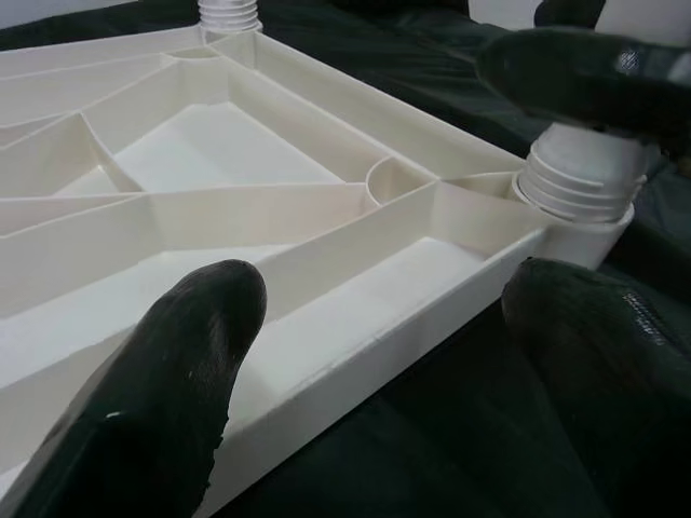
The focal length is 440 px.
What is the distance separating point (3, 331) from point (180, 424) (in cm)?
13.2

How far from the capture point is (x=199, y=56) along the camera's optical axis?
284 mm

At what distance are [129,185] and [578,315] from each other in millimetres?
202

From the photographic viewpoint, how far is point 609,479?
0.218 ft

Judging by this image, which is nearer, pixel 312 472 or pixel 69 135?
pixel 312 472

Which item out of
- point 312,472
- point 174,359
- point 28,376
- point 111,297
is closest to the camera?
point 174,359

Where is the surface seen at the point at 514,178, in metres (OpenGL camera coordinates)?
(0.066, 0.032, -0.174)

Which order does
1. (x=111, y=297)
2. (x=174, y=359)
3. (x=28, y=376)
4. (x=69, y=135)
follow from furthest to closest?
(x=69, y=135) → (x=111, y=297) → (x=28, y=376) → (x=174, y=359)

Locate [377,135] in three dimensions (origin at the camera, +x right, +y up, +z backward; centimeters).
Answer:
(1.6, 7.2, -25.4)

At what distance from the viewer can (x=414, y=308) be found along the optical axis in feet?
0.40

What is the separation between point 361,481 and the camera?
0.13 meters

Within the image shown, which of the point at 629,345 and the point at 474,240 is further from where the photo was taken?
the point at 474,240

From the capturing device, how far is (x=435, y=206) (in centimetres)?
17.9

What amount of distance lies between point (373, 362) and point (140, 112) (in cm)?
21.5

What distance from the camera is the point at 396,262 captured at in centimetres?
18.0

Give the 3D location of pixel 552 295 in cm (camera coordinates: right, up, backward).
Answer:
(3.8, -0.7, -8.1)

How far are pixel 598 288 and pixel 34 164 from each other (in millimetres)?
232

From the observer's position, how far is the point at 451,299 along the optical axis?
13.4cm

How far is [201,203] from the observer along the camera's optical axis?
6.62 inches

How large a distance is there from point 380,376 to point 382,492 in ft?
0.11

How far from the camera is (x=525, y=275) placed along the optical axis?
9.3cm

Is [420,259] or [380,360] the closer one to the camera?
[380,360]
